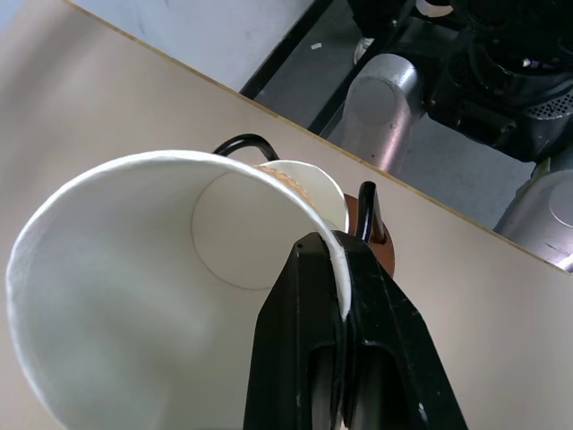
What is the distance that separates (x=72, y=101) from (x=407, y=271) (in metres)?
0.39

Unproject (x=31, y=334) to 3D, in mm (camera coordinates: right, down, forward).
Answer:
(-53, 25, 73)

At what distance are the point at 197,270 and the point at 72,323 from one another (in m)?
0.06

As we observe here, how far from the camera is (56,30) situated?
0.42m

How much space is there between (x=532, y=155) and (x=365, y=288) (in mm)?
425

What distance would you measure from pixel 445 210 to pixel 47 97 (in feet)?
1.42

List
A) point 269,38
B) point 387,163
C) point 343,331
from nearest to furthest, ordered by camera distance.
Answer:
1. point 343,331
2. point 387,163
3. point 269,38

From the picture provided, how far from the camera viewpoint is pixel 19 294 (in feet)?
0.23

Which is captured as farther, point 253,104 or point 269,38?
point 269,38

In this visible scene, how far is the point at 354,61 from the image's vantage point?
1019mm

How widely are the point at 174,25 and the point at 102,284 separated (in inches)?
32.87

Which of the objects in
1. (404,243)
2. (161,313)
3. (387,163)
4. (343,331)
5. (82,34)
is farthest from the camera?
(387,163)

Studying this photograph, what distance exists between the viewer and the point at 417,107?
0.45m

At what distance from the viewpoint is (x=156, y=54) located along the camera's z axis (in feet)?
1.22

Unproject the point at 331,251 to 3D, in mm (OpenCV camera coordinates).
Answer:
(9, 7, 72)

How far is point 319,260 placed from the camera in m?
0.07

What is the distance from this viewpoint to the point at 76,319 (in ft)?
0.28

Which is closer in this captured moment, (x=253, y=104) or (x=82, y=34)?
(x=253, y=104)

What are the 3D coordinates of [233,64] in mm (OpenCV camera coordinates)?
(-144, -411, 950)

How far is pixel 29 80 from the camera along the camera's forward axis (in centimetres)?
41.3

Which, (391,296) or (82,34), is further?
(82,34)

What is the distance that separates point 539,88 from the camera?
1.109ft

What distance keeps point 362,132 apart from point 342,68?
0.62 m
